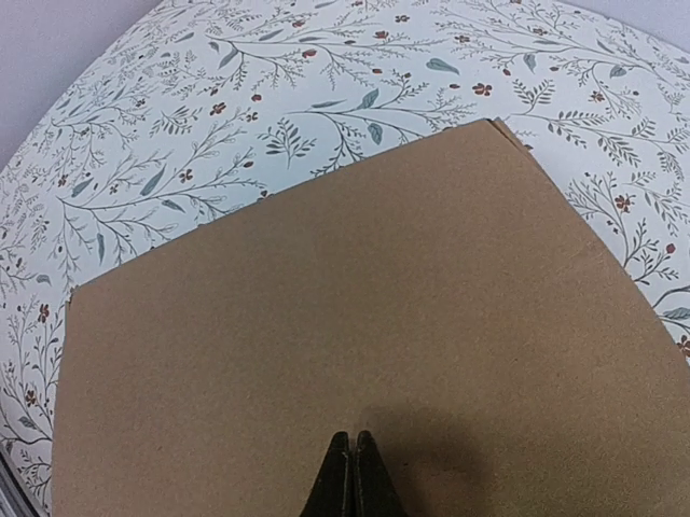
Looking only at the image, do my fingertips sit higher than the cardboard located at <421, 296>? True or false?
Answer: False
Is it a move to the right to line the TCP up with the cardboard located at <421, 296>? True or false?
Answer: True
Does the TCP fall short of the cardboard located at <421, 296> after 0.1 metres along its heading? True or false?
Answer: False
